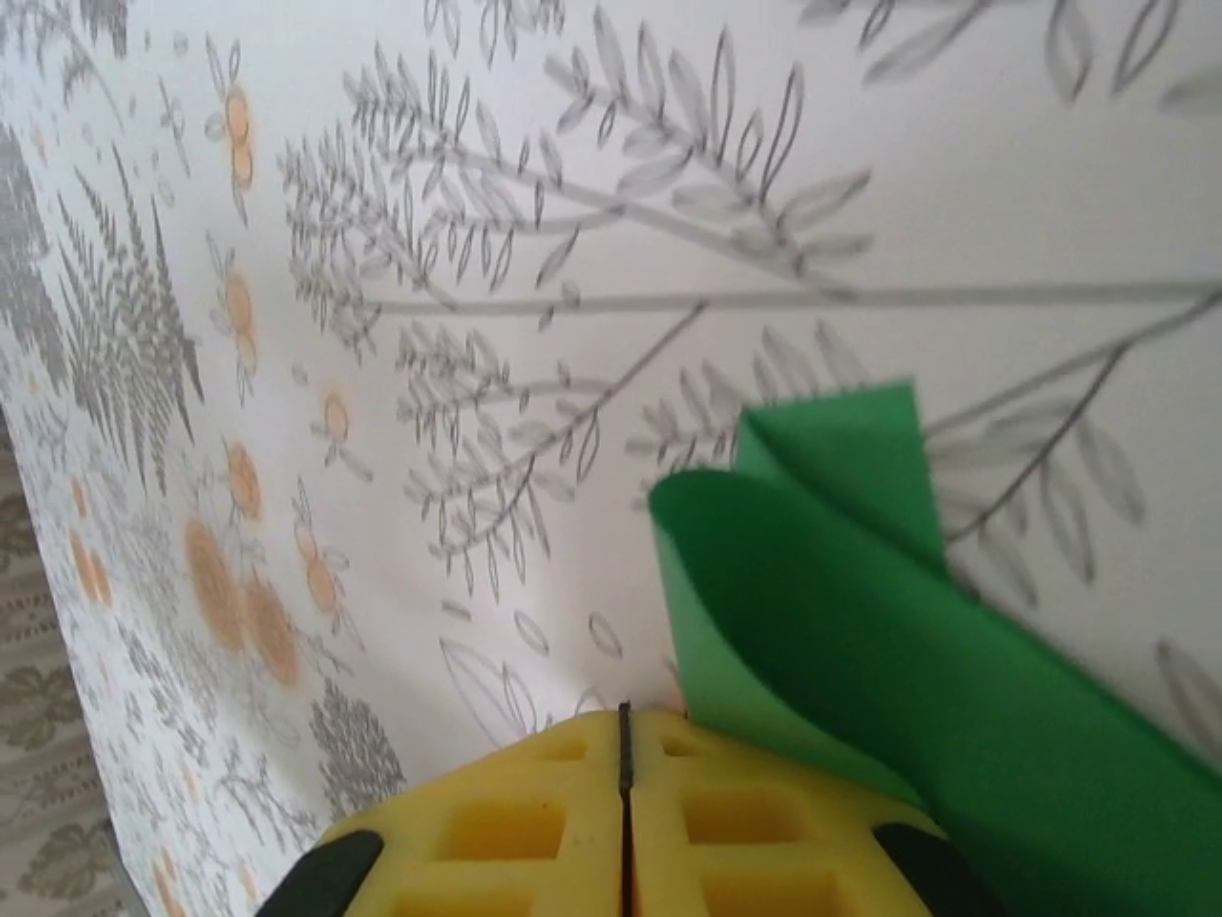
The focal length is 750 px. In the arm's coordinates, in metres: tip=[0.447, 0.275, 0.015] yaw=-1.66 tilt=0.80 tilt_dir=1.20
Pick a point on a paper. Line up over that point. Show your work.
Paper: at (842, 614)
Going straight down, the gripper lands at: (637, 734)
Error right in the picture: about 0.028 m
Error up in the picture: about 0.027 m
Picture right, in the arm's axes = (cos(yaw), sin(yaw)) = (cos(-1.66), sin(-1.66)) = (-0.089, -0.996)
Picture up, in the arm's axes = (-sin(yaw), cos(yaw)) = (0.996, -0.089)
Move = error right * picture right + error up * picture up = 0.028 * (-0.089, -0.996) + 0.027 * (0.996, -0.089) = (0.024, -0.030) m
Target = tip + move = (0.447, 0.275) + (0.024, -0.030) = (0.471, 0.245) m
Distance to move = sqrt(0.024^2 + (-0.030)^2) = 0.038 m
Lined up before the move (within 0.02 m)? 0.038 >= 0.02, so no
